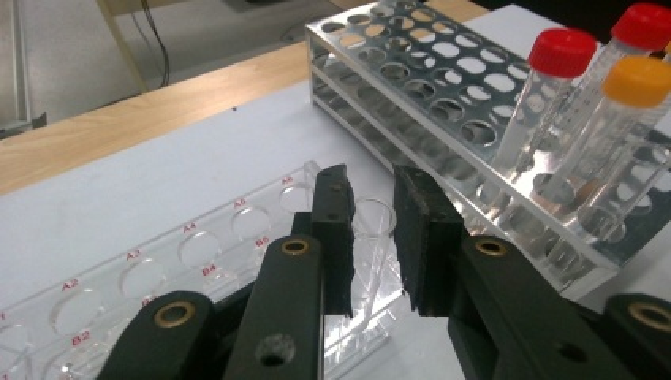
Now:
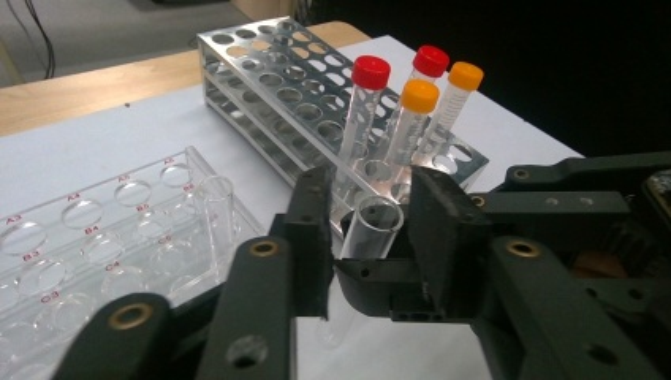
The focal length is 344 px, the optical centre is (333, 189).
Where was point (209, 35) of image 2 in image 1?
[318, 25]
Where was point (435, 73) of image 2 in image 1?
[656, 44]
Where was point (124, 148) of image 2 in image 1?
[233, 155]
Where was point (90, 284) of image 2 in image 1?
hidden
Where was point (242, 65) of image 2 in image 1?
[357, 56]
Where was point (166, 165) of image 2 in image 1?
[285, 185]
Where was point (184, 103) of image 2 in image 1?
[290, 103]
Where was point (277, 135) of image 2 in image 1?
[401, 137]
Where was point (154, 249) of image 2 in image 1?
hidden
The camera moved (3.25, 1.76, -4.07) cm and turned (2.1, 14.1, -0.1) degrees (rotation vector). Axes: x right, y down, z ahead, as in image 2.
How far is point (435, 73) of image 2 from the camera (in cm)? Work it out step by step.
In image 1: (656, 44)
Lens distortion: small
Without the rotation = (656, 44) rotated by (-2.1, -14.1, 0.1) degrees = (522, 81)
Disparity in x = 522 - 435 = 87 px
Pixels from centre = 522 - 333 = 189 px
Depth = (focal length * move right - pixels from centre * move ahead) / disparity = (344 * 3.25 - 189 * (-4.07)) / 87 = (1118 - (-769.23)) / 87 = 1887.23 / 87 = 21.7 cm
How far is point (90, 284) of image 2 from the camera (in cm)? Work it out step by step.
In image 1: hidden, so can't triangulate
Depth ≈ 14.5 cm
